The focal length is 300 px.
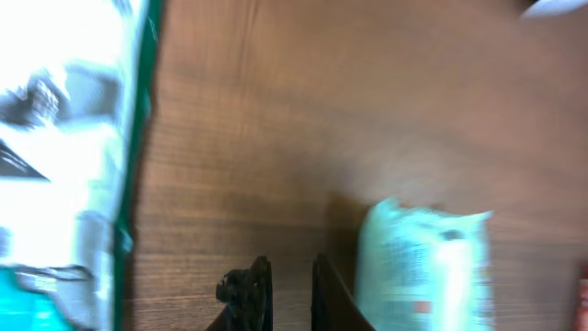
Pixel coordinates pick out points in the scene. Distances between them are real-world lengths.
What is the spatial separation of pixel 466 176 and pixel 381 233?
0.296 feet

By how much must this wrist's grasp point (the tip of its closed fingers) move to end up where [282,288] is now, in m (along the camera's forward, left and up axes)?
(0.039, 0.005, -0.021)

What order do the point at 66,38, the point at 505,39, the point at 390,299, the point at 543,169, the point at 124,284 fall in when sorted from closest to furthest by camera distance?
1. the point at 66,38
2. the point at 124,284
3. the point at 390,299
4. the point at 505,39
5. the point at 543,169

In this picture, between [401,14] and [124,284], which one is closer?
[124,284]

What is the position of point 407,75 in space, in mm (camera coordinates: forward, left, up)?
(165, -62, 50)

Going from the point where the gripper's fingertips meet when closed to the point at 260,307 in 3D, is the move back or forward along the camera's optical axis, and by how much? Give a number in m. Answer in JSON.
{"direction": "back", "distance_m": 0.031}

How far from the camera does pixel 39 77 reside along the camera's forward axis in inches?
3.27

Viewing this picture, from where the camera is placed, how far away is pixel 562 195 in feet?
0.800

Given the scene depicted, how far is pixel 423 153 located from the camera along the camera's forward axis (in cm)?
17.1

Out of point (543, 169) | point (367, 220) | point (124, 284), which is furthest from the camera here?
point (543, 169)

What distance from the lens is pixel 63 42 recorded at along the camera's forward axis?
85mm

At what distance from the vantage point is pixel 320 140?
141mm

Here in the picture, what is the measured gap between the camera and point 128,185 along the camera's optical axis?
10.3 centimetres

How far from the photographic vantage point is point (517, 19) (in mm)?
210

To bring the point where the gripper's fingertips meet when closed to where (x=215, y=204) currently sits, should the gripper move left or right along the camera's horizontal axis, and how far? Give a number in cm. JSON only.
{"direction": "left", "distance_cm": 3.1}

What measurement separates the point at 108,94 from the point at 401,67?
13.9 cm

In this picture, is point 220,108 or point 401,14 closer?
point 220,108

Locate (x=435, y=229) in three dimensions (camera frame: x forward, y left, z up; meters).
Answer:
(0.136, -0.064, -0.029)

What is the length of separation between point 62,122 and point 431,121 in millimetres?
172

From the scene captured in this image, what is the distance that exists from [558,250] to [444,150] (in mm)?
162

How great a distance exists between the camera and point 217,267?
0.121 metres

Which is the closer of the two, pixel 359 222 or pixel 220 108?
pixel 220 108

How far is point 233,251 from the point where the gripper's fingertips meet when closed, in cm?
3.8

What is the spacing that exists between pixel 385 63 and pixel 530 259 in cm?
19.3

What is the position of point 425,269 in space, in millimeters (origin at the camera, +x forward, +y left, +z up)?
(130, -57, -45)

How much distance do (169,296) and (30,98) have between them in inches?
3.13

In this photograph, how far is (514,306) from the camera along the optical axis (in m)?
0.216
